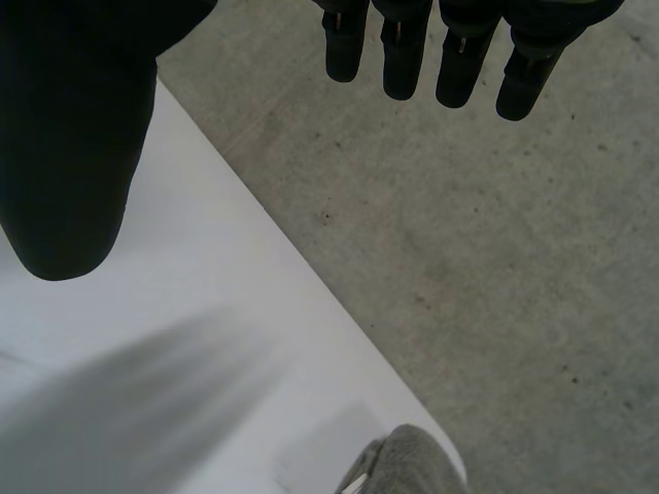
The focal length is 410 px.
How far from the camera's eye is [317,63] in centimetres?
66.6

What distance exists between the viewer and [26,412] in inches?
7.93

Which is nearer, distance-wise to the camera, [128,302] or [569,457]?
[128,302]

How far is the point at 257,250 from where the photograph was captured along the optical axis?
0.56m

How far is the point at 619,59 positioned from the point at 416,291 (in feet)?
1.41

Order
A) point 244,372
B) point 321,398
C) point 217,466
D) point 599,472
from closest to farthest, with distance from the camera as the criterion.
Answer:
point 217,466 → point 244,372 → point 321,398 → point 599,472

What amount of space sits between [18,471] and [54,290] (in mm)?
112

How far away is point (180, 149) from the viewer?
58.7cm

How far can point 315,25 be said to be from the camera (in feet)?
2.17

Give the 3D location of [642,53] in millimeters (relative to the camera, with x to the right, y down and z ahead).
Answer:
(426, -258, 543)

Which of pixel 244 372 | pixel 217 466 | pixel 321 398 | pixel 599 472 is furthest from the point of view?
pixel 599 472

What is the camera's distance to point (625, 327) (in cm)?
57.2

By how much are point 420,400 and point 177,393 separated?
1.588 ft

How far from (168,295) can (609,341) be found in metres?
0.60

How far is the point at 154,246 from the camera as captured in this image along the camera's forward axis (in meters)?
0.38

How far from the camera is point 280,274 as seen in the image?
567 millimetres

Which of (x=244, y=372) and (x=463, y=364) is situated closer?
(x=244, y=372)

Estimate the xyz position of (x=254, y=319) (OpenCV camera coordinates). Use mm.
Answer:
(-75, 80, 427)

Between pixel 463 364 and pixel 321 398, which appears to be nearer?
pixel 321 398

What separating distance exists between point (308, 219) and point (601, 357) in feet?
1.61

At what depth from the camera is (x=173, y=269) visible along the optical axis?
375mm

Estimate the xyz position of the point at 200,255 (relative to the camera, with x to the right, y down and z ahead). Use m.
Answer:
(-0.133, 0.013, 0.429)

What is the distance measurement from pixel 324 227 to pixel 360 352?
21.1 centimetres
